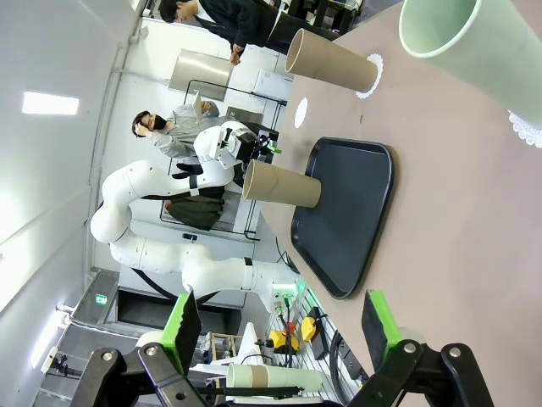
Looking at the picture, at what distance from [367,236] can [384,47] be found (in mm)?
357

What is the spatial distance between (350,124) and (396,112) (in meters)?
0.155

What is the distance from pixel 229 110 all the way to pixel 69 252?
9.609ft

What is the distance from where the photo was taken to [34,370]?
2.332 metres

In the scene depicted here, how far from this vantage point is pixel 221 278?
93.2cm

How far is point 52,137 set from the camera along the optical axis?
2.417 metres

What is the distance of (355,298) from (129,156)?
415.6 cm

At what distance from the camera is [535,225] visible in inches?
7.92

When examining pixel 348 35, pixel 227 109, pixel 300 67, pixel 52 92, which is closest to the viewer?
pixel 300 67

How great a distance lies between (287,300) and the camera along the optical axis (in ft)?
3.268

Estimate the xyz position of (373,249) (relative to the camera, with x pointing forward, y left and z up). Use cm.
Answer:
(44.6, -15.2, -5.7)

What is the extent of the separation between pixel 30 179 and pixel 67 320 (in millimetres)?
1964

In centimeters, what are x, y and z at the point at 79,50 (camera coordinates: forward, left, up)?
(237.1, 196.1, 163.2)

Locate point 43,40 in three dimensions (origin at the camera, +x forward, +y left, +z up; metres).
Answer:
(1.734, 1.894, 1.416)

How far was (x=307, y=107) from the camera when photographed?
86.1 cm

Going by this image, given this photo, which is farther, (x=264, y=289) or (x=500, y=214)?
(x=264, y=289)

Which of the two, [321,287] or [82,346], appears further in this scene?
[82,346]

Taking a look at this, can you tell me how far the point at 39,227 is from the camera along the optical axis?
2453mm

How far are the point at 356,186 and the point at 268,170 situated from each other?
184 mm

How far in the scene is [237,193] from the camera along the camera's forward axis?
4.569 meters

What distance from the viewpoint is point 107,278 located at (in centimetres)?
453.0

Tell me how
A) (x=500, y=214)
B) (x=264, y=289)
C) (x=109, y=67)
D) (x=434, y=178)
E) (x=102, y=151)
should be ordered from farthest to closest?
(x=102, y=151), (x=109, y=67), (x=264, y=289), (x=434, y=178), (x=500, y=214)

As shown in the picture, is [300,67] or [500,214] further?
[300,67]
